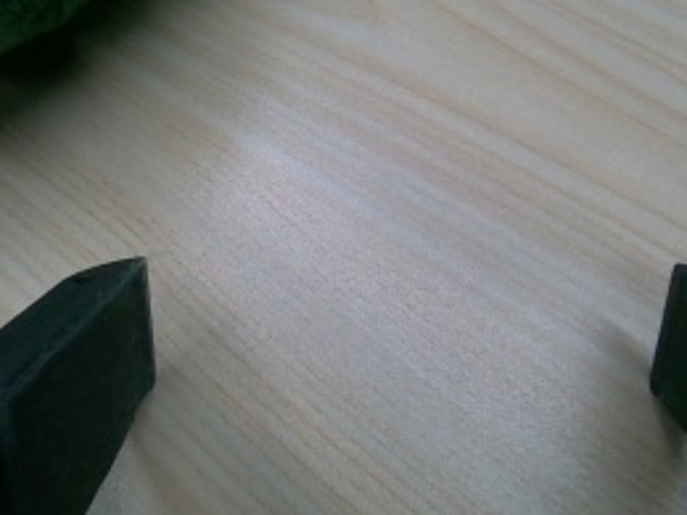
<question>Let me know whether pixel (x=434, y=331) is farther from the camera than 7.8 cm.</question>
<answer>Yes.</answer>
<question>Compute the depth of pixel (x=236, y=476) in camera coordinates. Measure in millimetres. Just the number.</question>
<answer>94</answer>
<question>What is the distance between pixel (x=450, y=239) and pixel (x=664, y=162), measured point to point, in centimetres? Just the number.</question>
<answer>5.1</answer>
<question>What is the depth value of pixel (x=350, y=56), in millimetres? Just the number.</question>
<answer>135</answer>
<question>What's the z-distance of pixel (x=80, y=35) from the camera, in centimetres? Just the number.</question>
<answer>13.9</answer>
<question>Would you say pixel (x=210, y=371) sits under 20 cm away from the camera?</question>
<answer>Yes.</answer>
